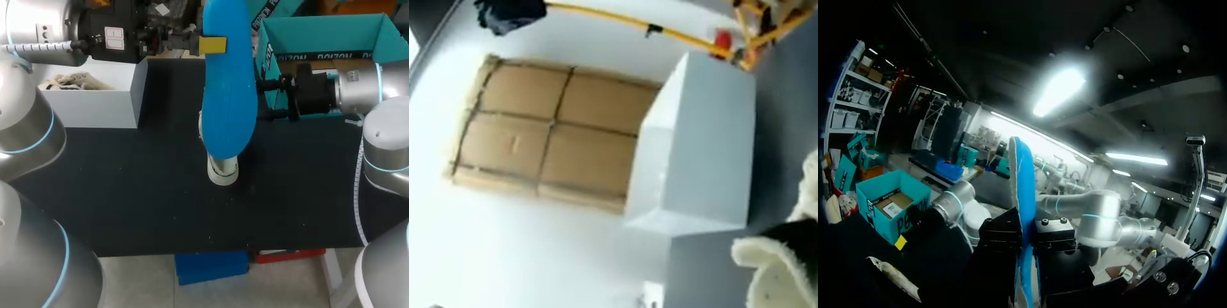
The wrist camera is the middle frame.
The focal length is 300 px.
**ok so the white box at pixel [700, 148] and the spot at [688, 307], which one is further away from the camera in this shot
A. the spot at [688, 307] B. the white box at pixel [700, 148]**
A.

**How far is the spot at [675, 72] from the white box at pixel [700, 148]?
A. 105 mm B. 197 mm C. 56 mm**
B.

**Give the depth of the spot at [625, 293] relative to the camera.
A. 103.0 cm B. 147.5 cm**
B.

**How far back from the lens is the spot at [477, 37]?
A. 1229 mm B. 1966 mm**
B.

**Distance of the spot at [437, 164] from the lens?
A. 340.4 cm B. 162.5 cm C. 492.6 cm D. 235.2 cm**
B.

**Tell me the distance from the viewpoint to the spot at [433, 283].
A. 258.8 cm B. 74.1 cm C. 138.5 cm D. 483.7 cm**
C.

